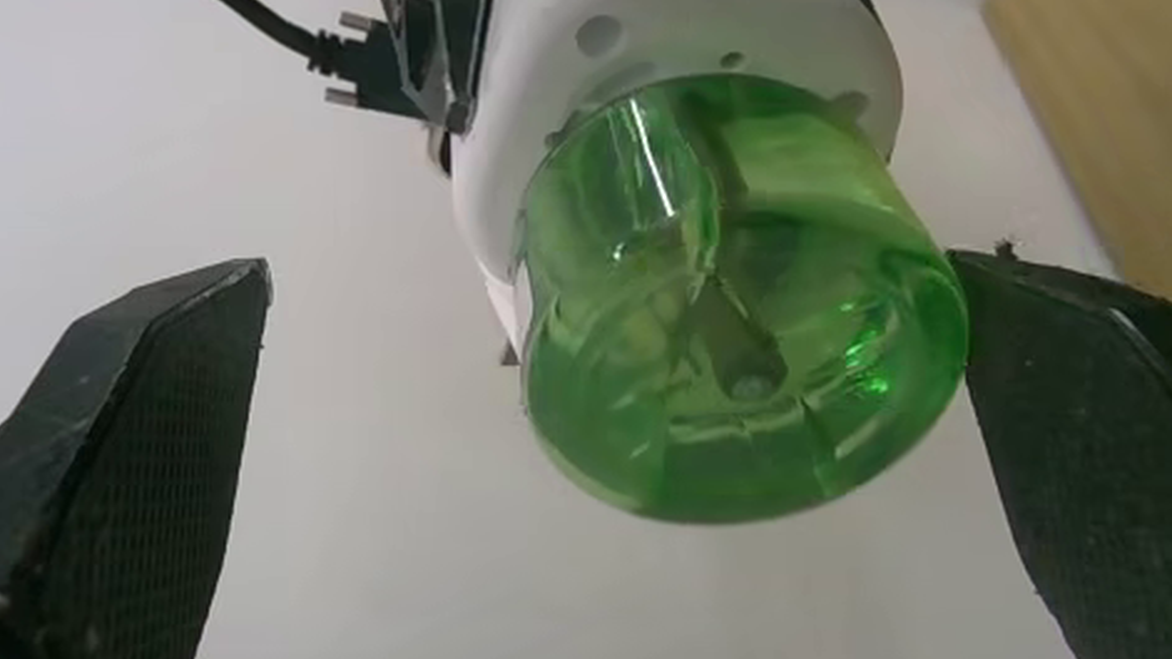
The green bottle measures 4.2 cm across.
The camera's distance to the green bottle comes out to 9.8 cm.
